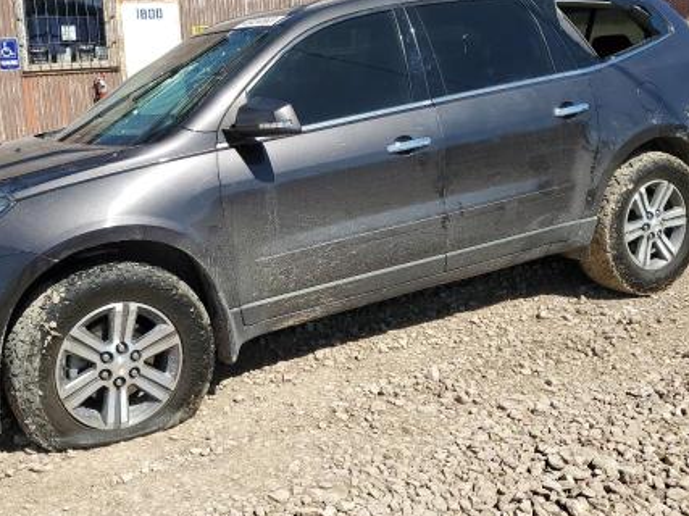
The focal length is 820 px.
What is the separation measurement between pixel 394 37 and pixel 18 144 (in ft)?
6.51

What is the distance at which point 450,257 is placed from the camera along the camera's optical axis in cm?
399

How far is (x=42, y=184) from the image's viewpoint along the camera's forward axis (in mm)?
3109

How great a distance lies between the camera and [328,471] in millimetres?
3020

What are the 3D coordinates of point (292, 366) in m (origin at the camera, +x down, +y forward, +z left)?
(0.53, 3.99, 0.25)

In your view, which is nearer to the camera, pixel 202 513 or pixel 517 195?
pixel 202 513

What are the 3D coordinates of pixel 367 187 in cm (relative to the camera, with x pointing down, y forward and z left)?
(-31, 366, -10)

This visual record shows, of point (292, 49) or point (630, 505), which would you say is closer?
point (630, 505)

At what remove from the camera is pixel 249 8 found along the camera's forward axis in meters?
15.5

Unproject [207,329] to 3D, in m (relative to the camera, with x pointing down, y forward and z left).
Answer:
(0.30, 3.37, 0.57)

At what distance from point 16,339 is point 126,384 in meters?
0.47

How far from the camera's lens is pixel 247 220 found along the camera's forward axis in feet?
11.2

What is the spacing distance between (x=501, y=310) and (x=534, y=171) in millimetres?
840

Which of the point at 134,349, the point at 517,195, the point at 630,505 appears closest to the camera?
the point at 630,505

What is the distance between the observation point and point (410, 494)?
2846 millimetres

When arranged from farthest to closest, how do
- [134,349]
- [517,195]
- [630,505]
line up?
[517,195]
[134,349]
[630,505]

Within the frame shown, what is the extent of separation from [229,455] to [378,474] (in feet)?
2.01

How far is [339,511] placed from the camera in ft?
9.01

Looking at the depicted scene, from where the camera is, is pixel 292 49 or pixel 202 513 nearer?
pixel 202 513

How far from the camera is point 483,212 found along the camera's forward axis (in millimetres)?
4016

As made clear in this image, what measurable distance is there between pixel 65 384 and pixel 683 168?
135 inches

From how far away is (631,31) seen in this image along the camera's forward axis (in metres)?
4.73

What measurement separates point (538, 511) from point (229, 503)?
1027 mm
